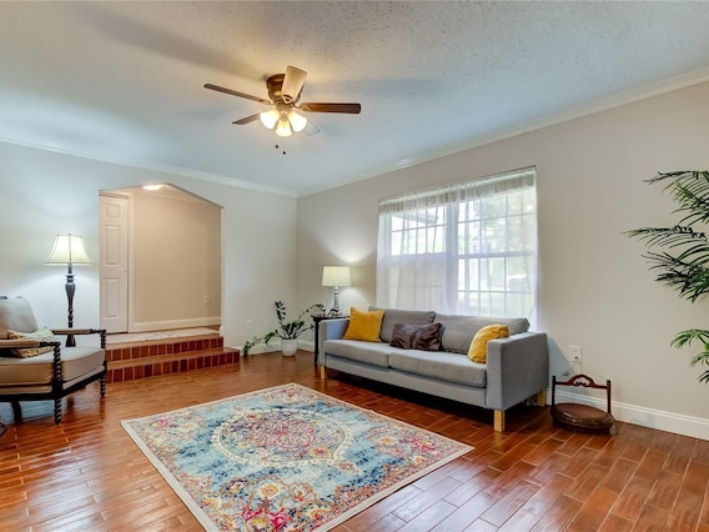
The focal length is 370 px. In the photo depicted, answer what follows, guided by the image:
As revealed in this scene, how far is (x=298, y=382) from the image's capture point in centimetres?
406

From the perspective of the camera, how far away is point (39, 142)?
151 inches

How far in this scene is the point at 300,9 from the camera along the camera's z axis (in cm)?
198

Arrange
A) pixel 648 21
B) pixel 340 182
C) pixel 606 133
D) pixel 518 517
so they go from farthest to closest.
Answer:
pixel 340 182 → pixel 606 133 → pixel 648 21 → pixel 518 517

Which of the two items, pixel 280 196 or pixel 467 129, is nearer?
pixel 467 129

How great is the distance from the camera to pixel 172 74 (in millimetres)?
2583

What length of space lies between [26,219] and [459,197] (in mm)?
4601

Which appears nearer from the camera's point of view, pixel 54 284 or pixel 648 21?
pixel 648 21

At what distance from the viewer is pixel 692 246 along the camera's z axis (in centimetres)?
275

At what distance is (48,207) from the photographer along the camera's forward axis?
12.9 ft

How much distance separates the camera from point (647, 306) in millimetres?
2914

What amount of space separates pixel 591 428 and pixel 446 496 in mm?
1493

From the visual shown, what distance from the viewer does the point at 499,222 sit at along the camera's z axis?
3.73m

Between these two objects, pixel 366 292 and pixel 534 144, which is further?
pixel 366 292

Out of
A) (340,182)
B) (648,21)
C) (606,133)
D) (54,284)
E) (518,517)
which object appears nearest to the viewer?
(518,517)

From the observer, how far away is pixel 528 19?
6.89 ft

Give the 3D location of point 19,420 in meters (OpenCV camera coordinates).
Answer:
(-2.66, 1.22, 2.85)

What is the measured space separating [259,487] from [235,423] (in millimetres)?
959

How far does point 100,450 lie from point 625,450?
3472mm

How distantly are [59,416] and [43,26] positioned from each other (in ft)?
8.89

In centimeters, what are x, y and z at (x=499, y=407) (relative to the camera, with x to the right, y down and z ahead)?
(108, 105, 280)

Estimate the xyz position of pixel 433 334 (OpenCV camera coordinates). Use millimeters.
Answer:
(778, 673, 3702)

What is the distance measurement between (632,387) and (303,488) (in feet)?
8.72
